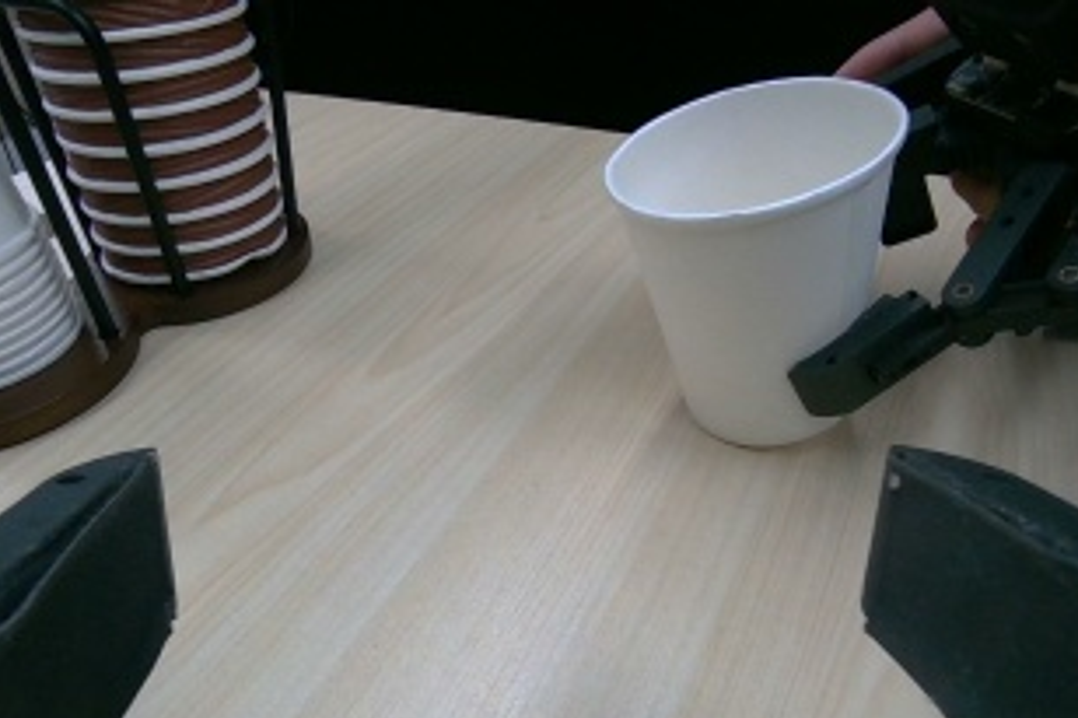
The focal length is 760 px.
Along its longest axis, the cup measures 10.8 centimetres.
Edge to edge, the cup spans 6.9 centimetres.
